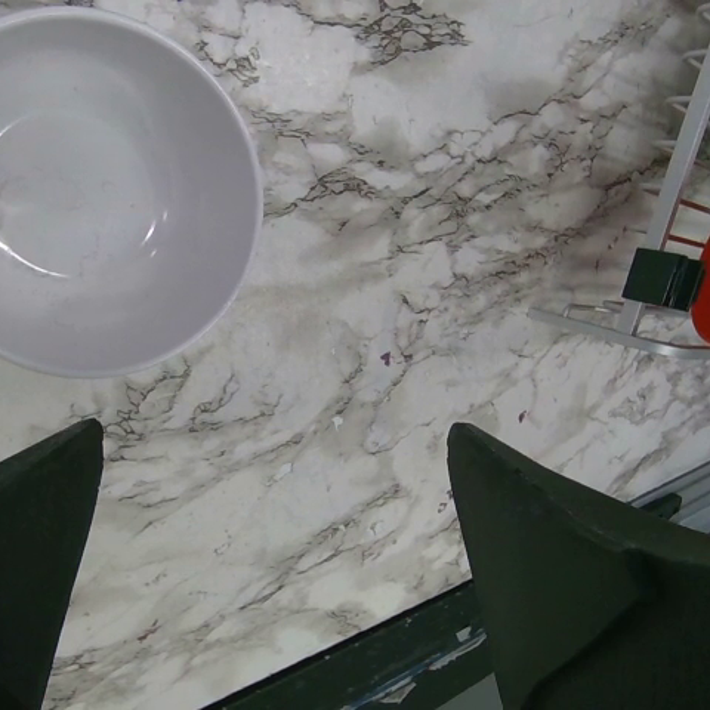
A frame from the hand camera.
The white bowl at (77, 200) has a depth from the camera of 21.7 centimetres.
